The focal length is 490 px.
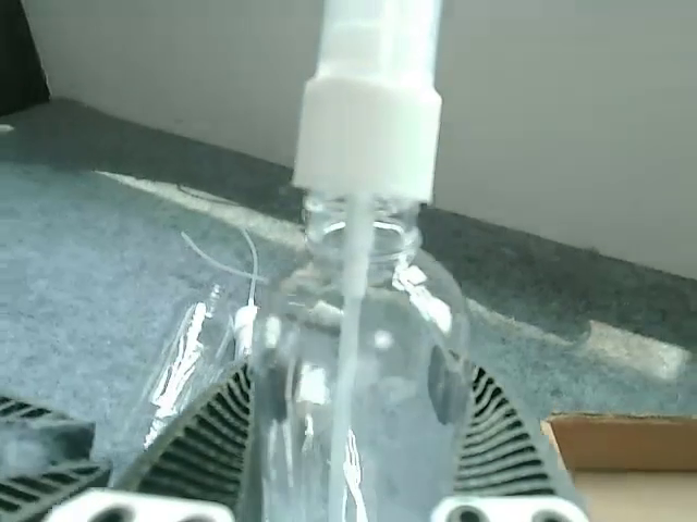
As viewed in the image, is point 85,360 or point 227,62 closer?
point 85,360

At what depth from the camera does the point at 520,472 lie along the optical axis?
110 mm

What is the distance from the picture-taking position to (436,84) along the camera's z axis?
1.415ft

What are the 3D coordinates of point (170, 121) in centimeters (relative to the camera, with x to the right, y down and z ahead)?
(-23.1, -17.1, 59.7)

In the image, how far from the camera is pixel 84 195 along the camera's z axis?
1.564 feet

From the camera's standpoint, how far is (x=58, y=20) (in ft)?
1.958

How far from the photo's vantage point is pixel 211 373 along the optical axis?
0.312 metres

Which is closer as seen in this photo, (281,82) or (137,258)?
(137,258)

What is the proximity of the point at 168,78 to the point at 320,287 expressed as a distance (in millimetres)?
538

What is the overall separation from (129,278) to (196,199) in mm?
126

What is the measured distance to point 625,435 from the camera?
0.840 ft

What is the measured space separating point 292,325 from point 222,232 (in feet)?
1.103

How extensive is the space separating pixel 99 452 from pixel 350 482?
20.2cm

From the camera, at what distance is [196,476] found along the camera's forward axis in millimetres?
103

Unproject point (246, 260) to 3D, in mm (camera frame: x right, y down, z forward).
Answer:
(-95, -1, 408)

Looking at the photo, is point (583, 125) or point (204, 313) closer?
point (204, 313)

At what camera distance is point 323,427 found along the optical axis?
12.1 cm
